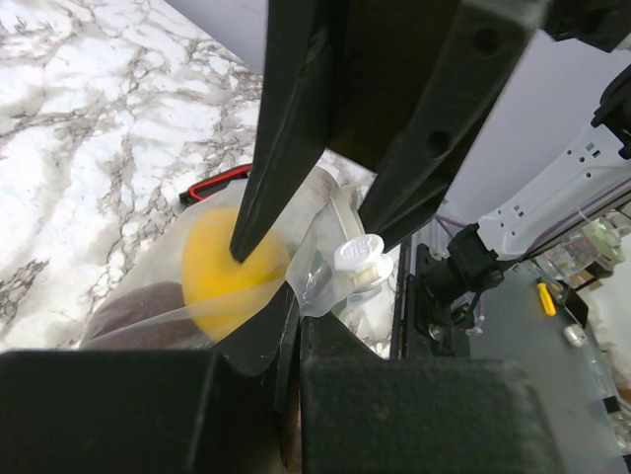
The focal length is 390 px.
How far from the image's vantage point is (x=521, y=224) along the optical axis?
48.7 centimetres

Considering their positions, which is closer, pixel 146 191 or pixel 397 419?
pixel 397 419

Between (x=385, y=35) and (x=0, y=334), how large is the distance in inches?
13.09

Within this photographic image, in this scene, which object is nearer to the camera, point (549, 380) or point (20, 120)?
point (20, 120)

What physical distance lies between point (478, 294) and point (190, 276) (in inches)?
22.33

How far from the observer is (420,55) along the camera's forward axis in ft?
0.436

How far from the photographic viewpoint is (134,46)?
22.66 inches

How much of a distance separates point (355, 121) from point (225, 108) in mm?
500

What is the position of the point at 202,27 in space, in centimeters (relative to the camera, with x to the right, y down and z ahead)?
(-22.3, -41.4, 74.0)

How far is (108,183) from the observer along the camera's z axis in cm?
41.4

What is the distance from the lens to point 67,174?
39.2 cm

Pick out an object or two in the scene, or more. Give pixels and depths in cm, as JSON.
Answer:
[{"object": "bag", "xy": [314, 268], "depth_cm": 15.1}]

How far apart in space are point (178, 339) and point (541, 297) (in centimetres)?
90.3

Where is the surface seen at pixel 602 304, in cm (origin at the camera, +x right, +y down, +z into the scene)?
(191.4, 42.2, 256.5)

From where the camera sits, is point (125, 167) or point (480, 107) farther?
point (125, 167)

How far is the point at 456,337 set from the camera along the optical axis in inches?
23.88

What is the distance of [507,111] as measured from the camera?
2.370 feet

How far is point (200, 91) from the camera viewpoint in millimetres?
606
